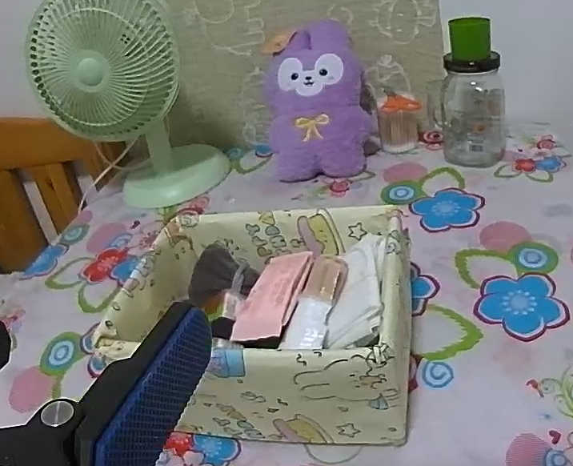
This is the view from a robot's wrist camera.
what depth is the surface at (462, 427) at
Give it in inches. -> Estimated at 11.7 inches.
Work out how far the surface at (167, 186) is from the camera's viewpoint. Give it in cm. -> It's about 67.8 centimetres away.
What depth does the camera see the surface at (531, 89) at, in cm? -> Estimated at 64.6 centimetres.
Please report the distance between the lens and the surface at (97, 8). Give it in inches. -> It's 19.5 inches away.
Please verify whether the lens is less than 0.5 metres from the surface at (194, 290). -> Yes
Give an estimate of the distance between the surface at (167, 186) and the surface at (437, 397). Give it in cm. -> 48.0 centimetres or so.
